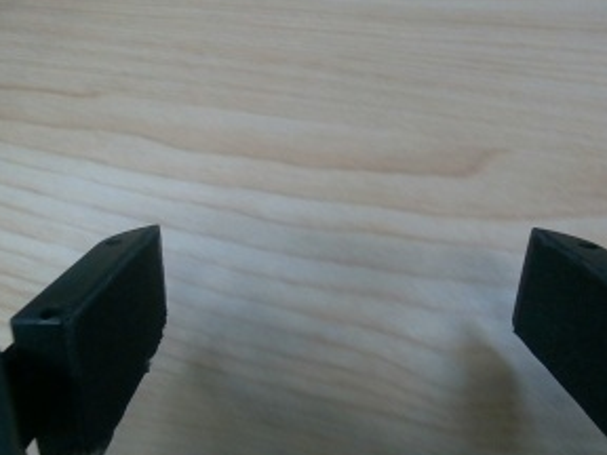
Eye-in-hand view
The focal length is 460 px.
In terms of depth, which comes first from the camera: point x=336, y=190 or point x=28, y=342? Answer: point x=28, y=342
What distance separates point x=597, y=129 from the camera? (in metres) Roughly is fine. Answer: 0.15
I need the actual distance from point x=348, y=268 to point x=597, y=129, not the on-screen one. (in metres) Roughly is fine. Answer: 0.09
